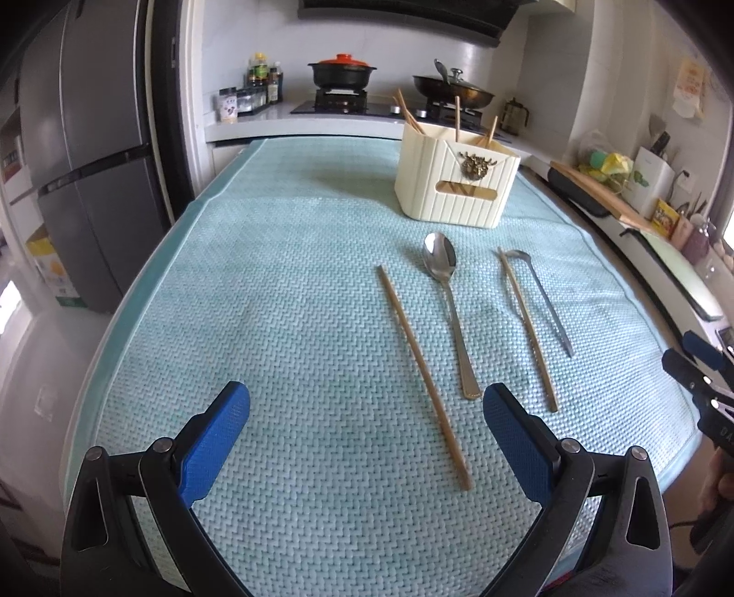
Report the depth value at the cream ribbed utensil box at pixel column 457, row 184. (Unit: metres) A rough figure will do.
0.35
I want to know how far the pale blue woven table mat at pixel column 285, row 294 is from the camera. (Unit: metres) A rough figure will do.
0.27
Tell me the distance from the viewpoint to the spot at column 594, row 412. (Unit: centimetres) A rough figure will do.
20
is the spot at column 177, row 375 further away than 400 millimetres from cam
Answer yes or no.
no
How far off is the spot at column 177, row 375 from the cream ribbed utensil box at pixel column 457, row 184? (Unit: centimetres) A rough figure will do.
40
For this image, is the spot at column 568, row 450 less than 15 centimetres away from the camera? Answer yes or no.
yes
